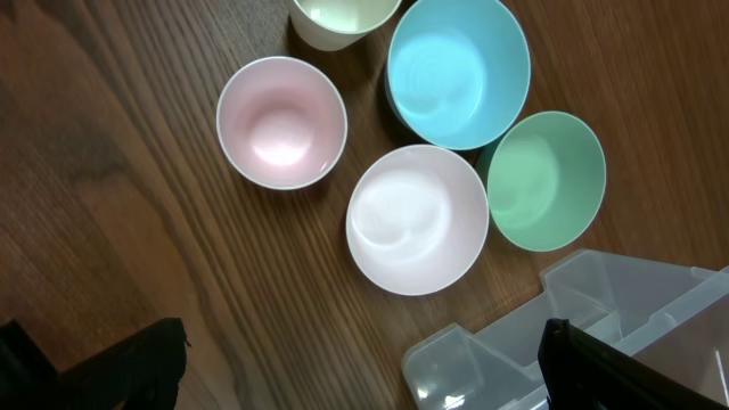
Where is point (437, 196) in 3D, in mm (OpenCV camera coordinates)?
(65, -8, 330)

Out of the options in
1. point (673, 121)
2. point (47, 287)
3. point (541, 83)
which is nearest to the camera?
point (47, 287)

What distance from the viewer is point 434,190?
329 millimetres

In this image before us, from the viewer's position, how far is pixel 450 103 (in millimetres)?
326

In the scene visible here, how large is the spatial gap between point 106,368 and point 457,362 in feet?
1.137

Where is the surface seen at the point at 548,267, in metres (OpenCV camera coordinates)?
(0.189, 0.063, 0.379)

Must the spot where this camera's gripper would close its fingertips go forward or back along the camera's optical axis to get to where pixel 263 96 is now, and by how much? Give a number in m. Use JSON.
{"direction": "forward", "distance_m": 0.182}

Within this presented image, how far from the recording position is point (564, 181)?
355 millimetres

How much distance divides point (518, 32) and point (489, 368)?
26.8 centimetres

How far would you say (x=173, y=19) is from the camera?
10.57 inches

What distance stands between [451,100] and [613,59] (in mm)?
185

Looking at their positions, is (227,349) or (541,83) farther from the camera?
(541,83)

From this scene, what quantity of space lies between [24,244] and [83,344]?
8.7 centimetres

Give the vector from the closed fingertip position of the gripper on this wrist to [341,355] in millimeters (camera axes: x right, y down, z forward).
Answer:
(-21, 104, 243)

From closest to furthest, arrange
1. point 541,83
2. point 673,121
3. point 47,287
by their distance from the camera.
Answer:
point 47,287
point 541,83
point 673,121

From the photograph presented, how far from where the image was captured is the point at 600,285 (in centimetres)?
34.8

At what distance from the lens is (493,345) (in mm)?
366

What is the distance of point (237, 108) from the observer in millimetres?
258

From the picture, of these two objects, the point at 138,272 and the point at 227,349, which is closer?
the point at 138,272

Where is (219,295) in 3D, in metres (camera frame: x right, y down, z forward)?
(-0.121, 0.074, 0.304)

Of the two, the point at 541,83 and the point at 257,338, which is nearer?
the point at 257,338

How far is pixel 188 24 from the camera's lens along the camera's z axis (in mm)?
271

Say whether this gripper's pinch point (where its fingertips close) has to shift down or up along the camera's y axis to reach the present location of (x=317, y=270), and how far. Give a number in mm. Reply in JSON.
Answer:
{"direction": "down", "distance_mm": 22}

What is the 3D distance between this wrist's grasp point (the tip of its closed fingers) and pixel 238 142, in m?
0.213

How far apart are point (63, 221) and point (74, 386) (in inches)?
10.72

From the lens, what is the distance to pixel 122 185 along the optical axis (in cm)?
27.6

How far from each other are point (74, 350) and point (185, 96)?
215 millimetres
